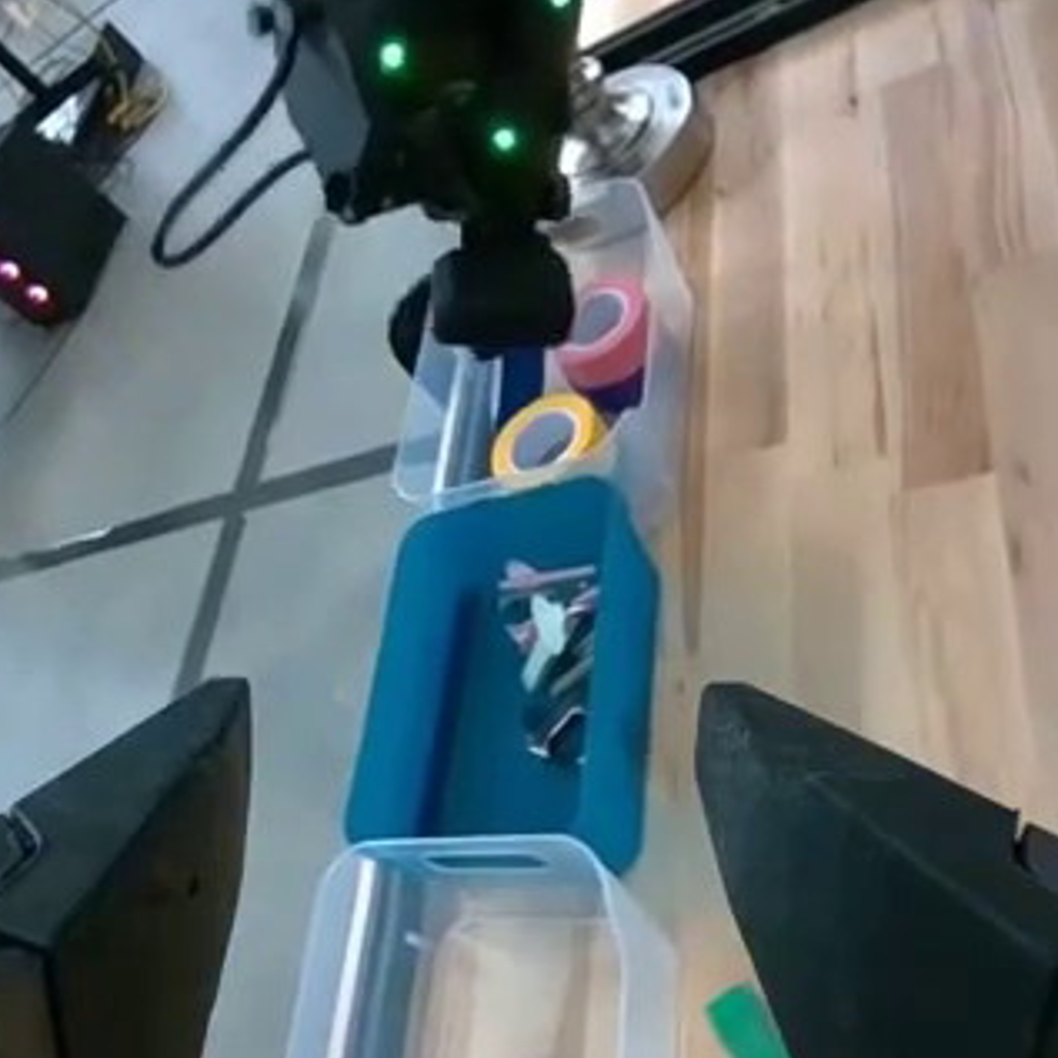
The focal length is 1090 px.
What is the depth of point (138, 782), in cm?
8.1
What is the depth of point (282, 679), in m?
2.074
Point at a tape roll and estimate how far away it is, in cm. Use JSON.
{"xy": [555, 425], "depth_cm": 58.3}
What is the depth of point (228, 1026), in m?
1.702
